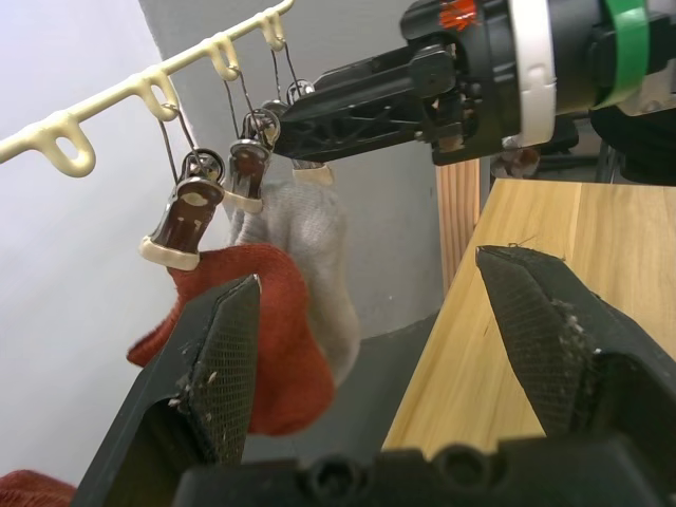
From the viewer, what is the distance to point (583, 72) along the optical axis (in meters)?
0.14

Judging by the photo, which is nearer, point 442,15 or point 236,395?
point 236,395

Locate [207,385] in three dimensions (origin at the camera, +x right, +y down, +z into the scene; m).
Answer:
(-0.022, 0.022, 0.069)

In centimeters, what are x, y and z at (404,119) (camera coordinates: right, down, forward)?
(2.3, -4.8, 15.5)

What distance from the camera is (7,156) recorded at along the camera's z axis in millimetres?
115

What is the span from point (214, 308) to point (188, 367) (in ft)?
0.05

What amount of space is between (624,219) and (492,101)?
315 mm

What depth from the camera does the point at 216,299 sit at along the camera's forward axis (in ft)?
0.28

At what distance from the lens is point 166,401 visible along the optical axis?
0.205ft

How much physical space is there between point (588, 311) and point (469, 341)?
29.1cm

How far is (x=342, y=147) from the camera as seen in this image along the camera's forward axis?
166 mm

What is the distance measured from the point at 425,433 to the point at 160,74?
10.45 inches

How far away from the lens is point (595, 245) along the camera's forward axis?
14.65 inches

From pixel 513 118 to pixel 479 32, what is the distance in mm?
32

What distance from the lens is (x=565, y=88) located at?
0.14m

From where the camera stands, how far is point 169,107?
15.0 centimetres

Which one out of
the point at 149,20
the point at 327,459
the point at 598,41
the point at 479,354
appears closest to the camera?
the point at 327,459

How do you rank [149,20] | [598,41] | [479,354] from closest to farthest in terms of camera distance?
1. [598,41]
2. [479,354]
3. [149,20]

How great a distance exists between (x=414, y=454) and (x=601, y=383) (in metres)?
0.03

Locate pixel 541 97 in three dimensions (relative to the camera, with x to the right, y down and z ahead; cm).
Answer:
(6.8, -5.2, 14.3)

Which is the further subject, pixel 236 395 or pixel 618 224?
pixel 618 224

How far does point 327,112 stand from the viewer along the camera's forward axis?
0.16m

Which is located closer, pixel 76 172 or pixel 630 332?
pixel 630 332
